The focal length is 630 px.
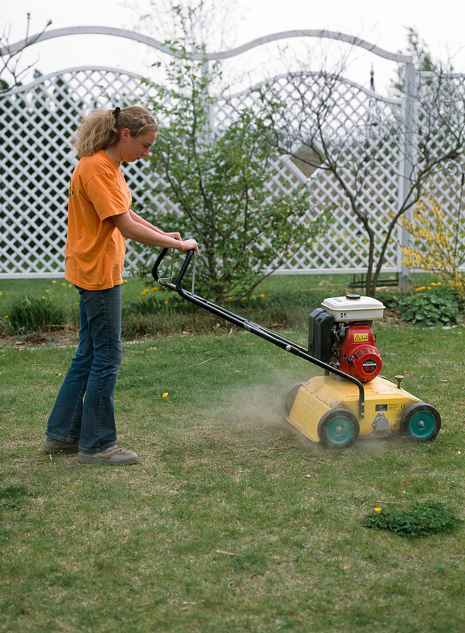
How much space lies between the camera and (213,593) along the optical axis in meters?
2.01

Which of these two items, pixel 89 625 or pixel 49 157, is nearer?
pixel 89 625

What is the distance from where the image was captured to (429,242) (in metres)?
6.34

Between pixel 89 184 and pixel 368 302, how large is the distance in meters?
1.54

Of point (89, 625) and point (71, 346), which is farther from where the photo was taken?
point (71, 346)

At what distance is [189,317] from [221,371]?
1.45 m

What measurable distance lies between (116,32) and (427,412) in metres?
5.27

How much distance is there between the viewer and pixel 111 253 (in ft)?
9.64

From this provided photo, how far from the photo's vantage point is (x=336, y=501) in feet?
8.59

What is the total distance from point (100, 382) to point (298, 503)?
1095 millimetres

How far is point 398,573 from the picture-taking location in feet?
6.91

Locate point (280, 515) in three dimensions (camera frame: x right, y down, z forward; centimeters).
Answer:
(19, 80, 251)

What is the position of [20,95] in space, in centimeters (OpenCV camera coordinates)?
(-236, -246, 699)

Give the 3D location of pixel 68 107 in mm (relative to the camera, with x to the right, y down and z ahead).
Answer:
(-2095, -2663, 7984)

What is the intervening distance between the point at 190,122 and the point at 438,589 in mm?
4992

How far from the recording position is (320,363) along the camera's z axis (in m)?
3.18

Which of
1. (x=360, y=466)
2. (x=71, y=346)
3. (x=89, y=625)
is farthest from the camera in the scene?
(x=71, y=346)

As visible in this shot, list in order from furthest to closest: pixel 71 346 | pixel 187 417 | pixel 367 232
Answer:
pixel 367 232, pixel 71 346, pixel 187 417

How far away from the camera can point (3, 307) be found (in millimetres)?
6445

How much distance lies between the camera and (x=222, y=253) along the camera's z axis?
5941mm

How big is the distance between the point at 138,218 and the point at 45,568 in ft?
5.92

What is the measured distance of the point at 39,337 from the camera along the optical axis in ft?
18.3

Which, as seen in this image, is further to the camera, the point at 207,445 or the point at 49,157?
the point at 49,157
